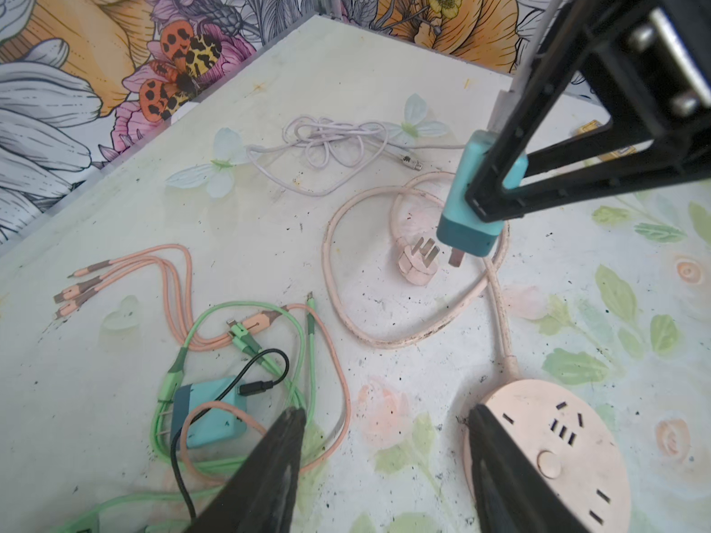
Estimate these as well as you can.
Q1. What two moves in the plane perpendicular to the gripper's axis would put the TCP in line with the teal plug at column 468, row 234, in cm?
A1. Go 3.8cm right and 3.3cm up.

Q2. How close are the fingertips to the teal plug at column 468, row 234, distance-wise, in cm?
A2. Something like 8.1cm.

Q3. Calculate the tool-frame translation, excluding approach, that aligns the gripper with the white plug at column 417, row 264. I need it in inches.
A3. Go 1.2in right and 1.7in down.

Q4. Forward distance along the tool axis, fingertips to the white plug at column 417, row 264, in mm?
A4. I'd say 177mm.

